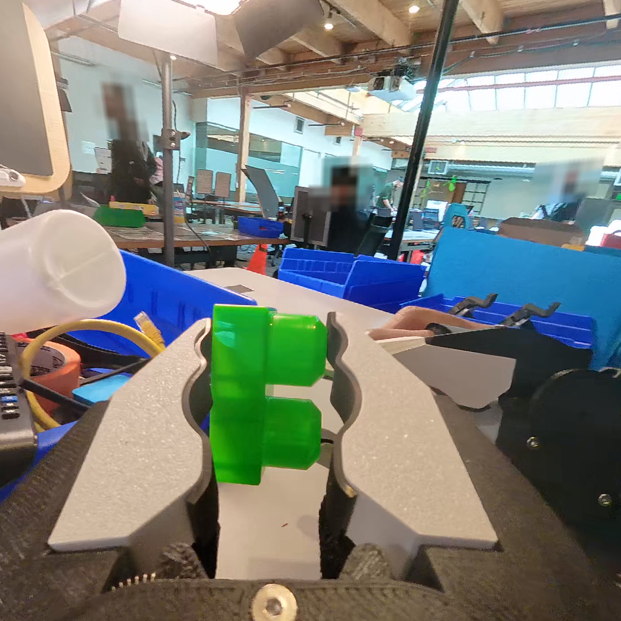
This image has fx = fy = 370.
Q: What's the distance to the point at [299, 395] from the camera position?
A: 35.8 cm
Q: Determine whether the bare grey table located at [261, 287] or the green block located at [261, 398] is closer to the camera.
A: The green block
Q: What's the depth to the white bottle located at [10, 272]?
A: 22.1 cm
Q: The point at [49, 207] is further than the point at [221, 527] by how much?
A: 162.8 cm
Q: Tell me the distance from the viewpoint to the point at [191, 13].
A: 70.8 cm
